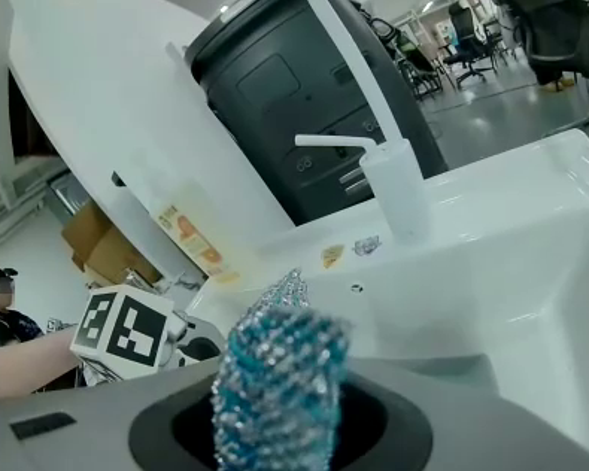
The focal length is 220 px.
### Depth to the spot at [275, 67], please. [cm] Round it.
~54 cm

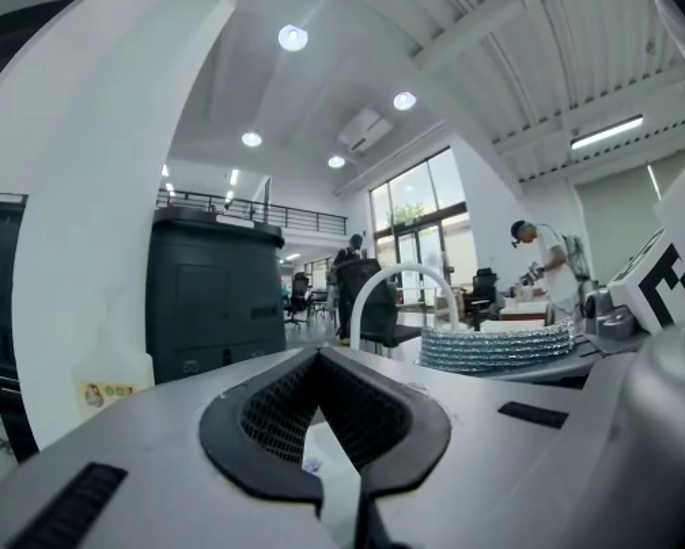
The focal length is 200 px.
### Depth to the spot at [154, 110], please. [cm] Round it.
~26 cm

